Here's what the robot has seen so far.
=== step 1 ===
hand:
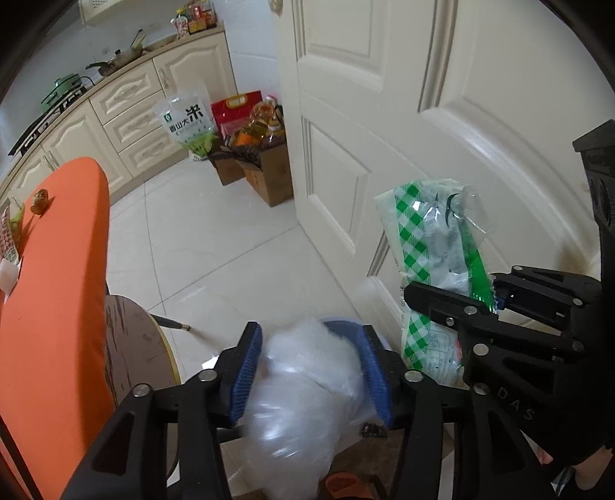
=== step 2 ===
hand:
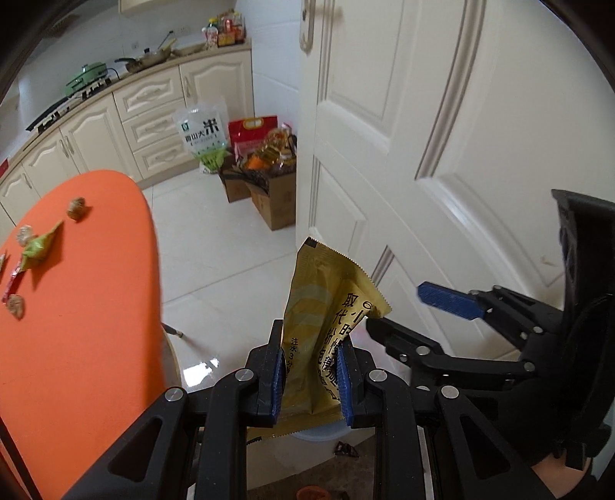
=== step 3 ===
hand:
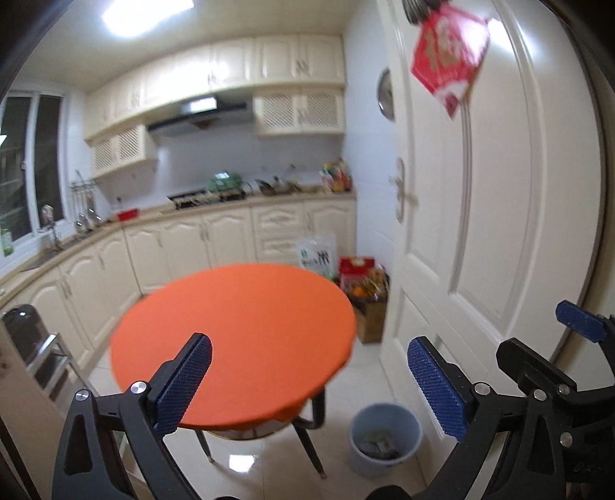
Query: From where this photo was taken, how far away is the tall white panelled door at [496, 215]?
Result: 0.412 metres
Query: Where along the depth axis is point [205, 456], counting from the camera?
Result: 0.646 metres
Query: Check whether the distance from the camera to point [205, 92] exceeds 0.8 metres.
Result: Yes
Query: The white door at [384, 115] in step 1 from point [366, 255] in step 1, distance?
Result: 0.326 metres
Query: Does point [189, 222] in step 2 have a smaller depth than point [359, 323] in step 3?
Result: Yes
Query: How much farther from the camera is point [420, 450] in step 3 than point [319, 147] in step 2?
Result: 0.144 metres
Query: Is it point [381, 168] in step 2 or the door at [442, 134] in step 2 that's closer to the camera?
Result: The door at [442, 134] in step 2
